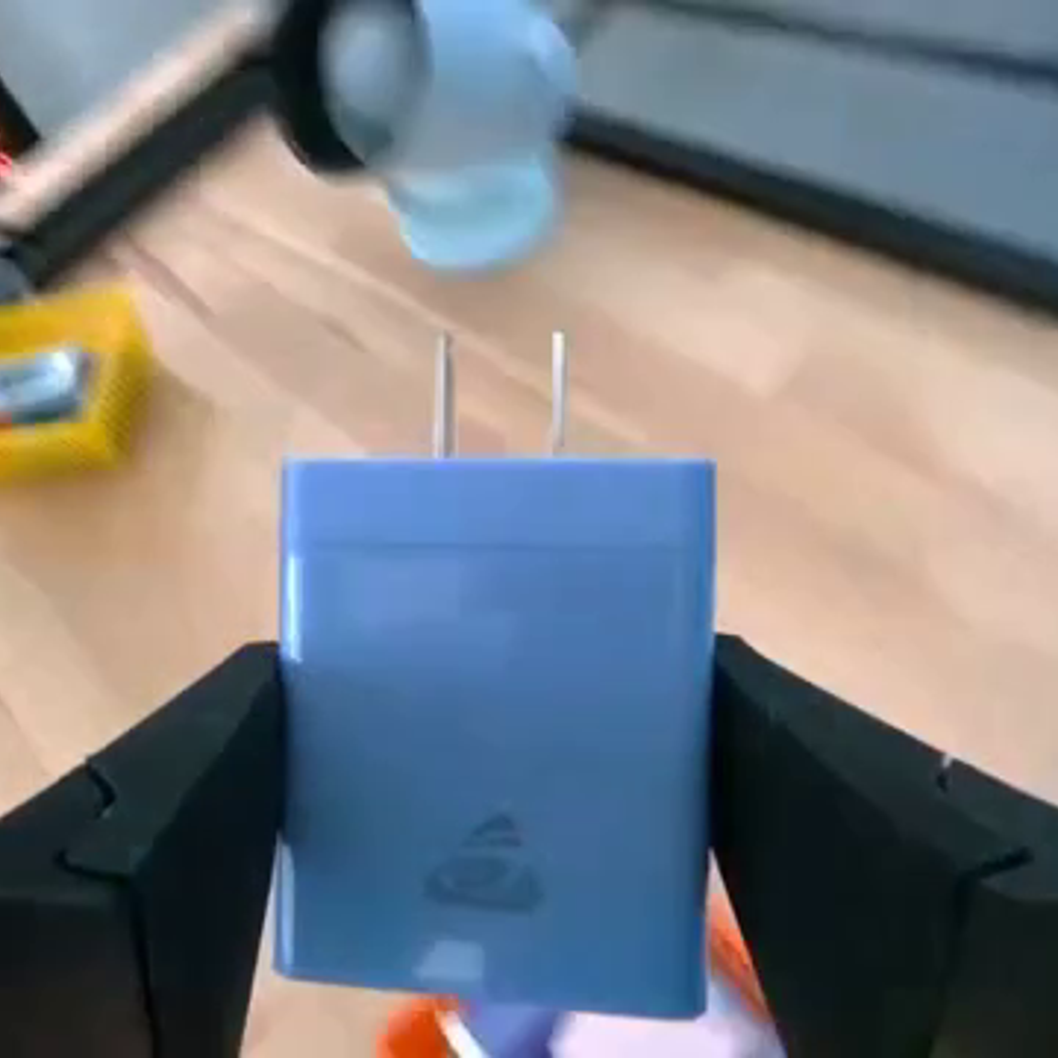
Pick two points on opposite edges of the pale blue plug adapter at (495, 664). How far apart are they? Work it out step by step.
Actual span ≈ 5.2 cm
Opposite edges: (491, 998), (499, 460)
Span in the image = √((499 − 491)² + (998 − 460)²) = 538 px
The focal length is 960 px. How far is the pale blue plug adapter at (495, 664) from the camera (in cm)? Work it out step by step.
Depth = focal length × actual span ÷ span in the image = 960 × 5.2 ÷ 538 = 9.3 cm
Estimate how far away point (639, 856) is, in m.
0.090
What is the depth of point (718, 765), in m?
0.094
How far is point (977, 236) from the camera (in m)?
0.456
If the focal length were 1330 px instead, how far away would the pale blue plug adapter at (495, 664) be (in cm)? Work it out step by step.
Depth = focal length × actual span ÷ span in the image = 1330 × 5.2 ÷ 538 = 12.9 cm
